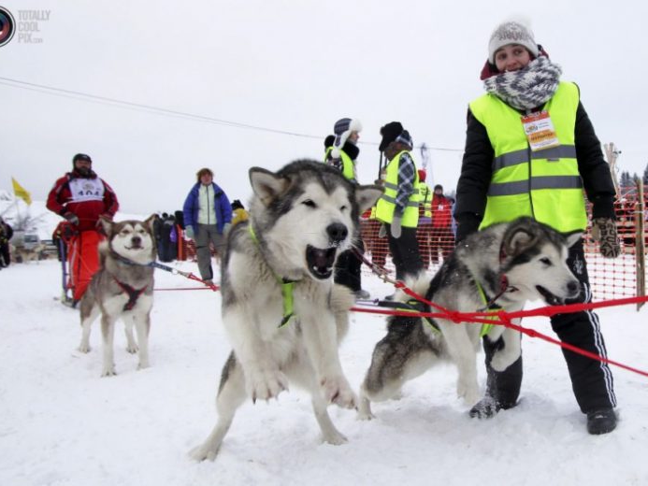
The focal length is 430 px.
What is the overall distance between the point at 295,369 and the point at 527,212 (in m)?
1.52

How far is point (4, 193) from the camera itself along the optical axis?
77.1 metres

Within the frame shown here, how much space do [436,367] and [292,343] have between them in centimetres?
99

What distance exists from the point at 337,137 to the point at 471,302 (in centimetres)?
363

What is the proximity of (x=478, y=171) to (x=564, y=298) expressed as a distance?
79 cm

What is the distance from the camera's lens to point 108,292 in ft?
13.5

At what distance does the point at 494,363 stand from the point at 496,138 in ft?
4.08

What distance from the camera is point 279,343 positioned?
2.15 metres

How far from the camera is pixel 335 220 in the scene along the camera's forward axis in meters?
1.85

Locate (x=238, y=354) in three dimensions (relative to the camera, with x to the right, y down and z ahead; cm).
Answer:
(-39, 51, 197)

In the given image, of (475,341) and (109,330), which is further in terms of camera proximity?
(109,330)

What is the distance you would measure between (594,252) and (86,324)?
9166 mm

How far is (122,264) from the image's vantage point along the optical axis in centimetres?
423

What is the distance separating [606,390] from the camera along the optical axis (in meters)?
2.10

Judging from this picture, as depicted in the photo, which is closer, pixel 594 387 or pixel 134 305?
pixel 594 387

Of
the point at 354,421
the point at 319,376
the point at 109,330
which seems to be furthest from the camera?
the point at 109,330

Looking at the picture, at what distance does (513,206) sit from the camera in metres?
2.37

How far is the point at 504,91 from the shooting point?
2.21 meters

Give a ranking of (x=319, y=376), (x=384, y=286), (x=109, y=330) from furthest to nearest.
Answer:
1. (x=384, y=286)
2. (x=109, y=330)
3. (x=319, y=376)

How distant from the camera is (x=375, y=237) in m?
9.82

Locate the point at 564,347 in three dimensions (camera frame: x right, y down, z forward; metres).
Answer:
(1.19, 0.51, 2.09)

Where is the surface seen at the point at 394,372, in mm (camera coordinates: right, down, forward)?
(431, 795, 2622)

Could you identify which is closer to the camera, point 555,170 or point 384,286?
point 555,170
